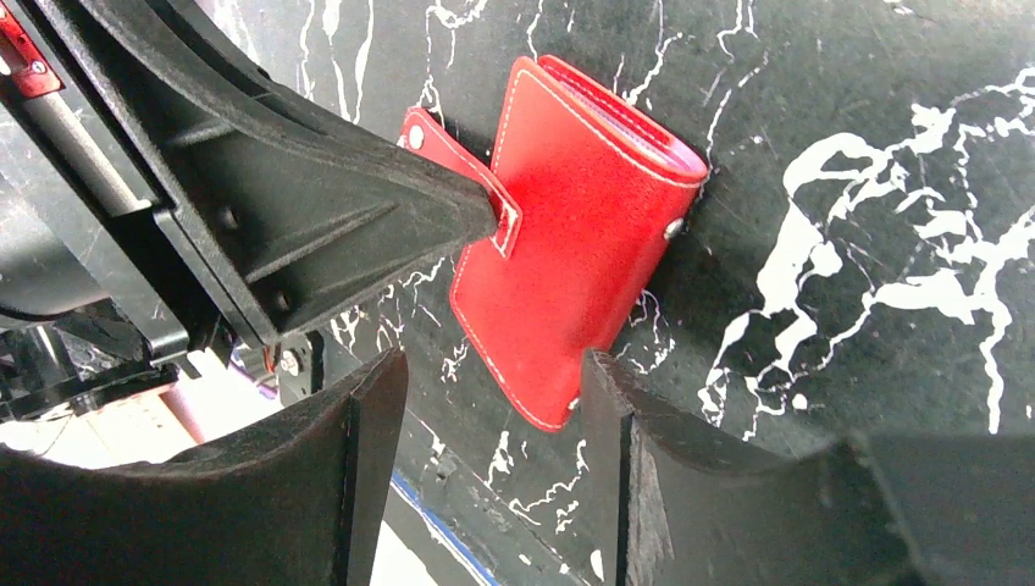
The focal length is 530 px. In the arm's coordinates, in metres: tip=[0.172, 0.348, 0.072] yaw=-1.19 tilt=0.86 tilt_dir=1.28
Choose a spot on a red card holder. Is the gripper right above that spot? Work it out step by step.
Red card holder: at (595, 180)
Spot straight below the gripper: (556, 327)
Gap right in the picture: about 0.010 m
Gap up in the picture: about 0.048 m
Picture right, in the arm's axes = (cos(yaw), sin(yaw)) = (cos(-1.19), sin(-1.19)) = (0.372, -0.928)
Picture up, in the arm's axes = (-sin(yaw), cos(yaw)) = (0.928, 0.372)
Move = gap right * picture right + gap up * picture up = 0.010 * (0.372, -0.928) + 0.048 * (0.928, 0.372) = (0.048, 0.009) m
New position = tip + move = (0.172, 0.348) + (0.048, 0.009) = (0.220, 0.357) m
Length of the move = sqrt(0.048^2 + 0.009^2) = 0.049 m
Lined up (within 0.02 m)? 0.049 >= 0.02, so no
